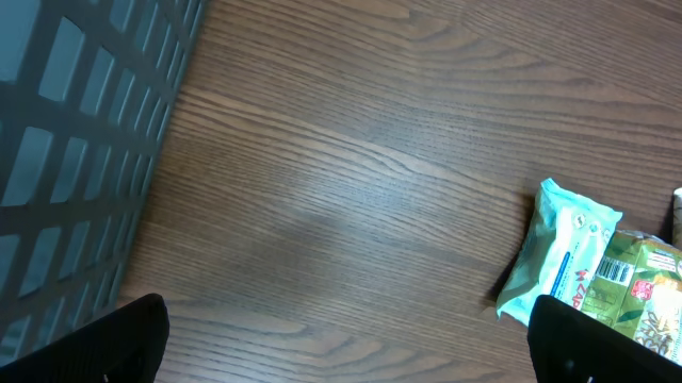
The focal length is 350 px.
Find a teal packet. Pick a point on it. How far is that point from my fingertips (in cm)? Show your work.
Where the fingertips would meet: at (339, 314), depth: about 9.5 cm
Teal packet: at (573, 222), depth: about 28.1 cm
Ahead = object depth - fingertip depth = 28.1 - 9.5 = 18.6 cm
Right of the fingertips: about 19.0 cm
Down from the fingertips: about -0.9 cm
Straight-line distance = sqrt(ahead^2 + right^2 + down^2) = sqrt(18.6^2 + 19.0^2 + (-0.9)^2) = 26.6 cm
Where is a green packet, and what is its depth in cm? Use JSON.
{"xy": [633, 299], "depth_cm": 29.2}
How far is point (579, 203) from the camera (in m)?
0.283
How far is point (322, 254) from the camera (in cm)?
28.9
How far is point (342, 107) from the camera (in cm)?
29.2
